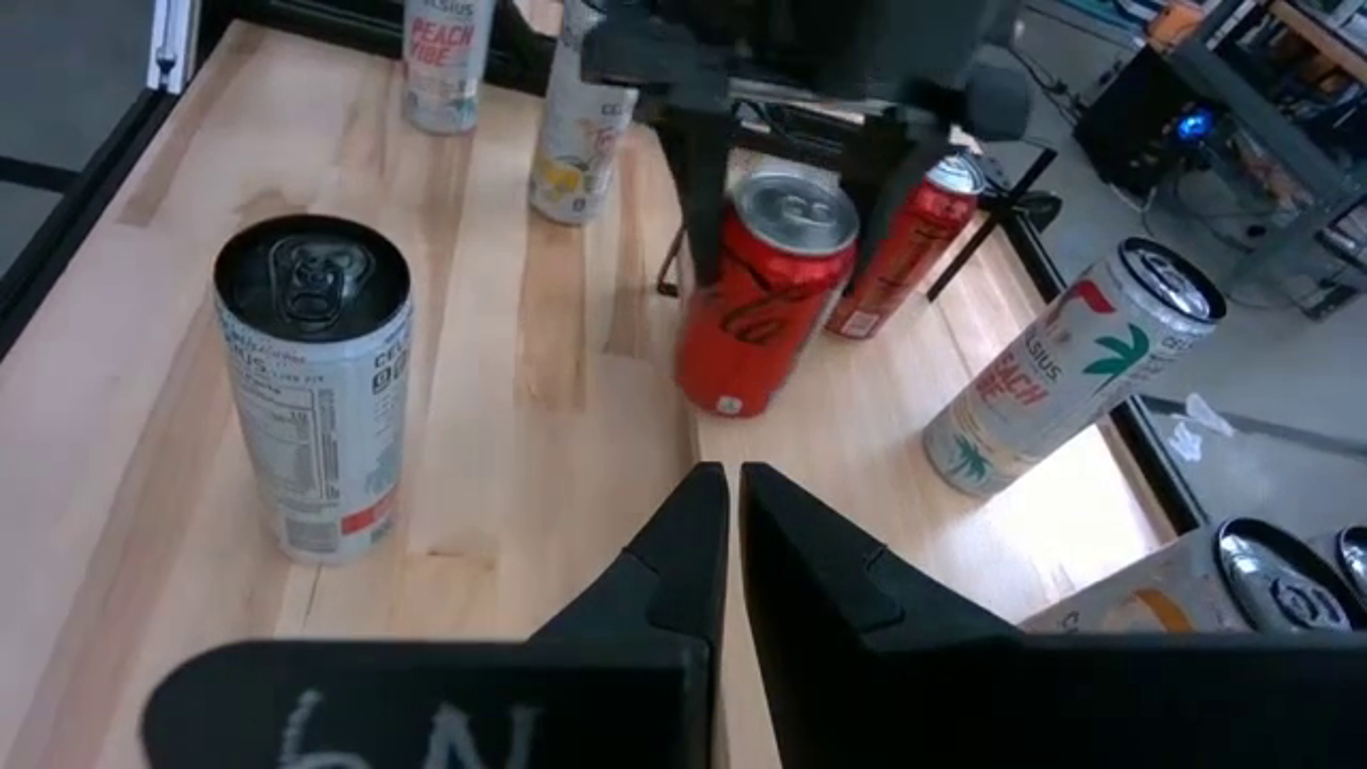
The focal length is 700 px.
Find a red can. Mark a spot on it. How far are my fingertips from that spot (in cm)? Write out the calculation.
Where the fingertips would meet: at (747, 497), depth ≈ 10.9 cm
Red can: at (757, 312), depth ≈ 29.4 cm
Ahead = object depth - fingertip depth = 29.4 - 10.9 = 18.5 cm
Right of the fingertips ≈ 2.2 cm
Down from the fingertips ≈ -4.6 cm
Distance = √(ahead² + right² + down²) = √(18.5² + 2.2² + (-4.6)²) = 19.2 cm
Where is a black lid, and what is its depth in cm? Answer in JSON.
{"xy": [310, 270], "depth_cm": 21.4}
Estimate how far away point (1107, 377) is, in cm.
32.1
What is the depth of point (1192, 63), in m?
3.017
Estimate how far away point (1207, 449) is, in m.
2.100
